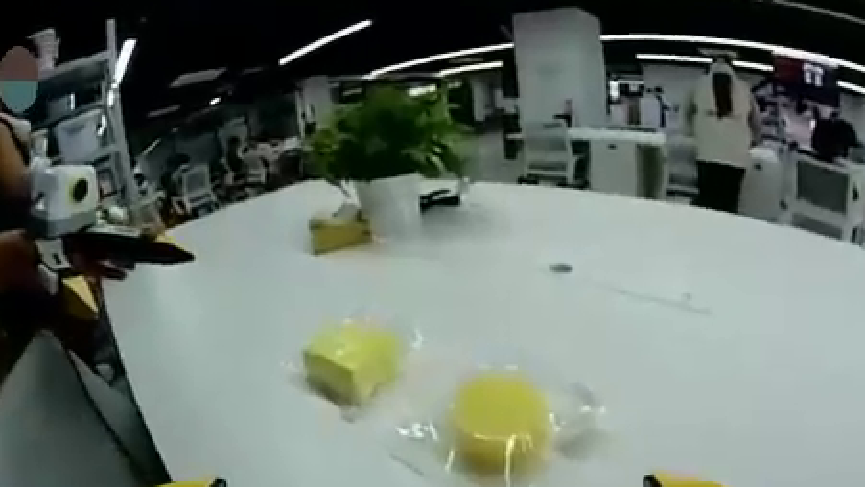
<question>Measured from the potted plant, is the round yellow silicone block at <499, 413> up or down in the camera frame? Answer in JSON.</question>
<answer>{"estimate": "down"}</answer>
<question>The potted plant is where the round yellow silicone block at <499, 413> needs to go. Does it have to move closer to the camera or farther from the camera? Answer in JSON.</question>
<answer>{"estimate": "farther"}</answer>
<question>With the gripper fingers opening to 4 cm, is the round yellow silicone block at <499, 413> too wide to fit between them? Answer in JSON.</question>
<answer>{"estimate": true}</answer>
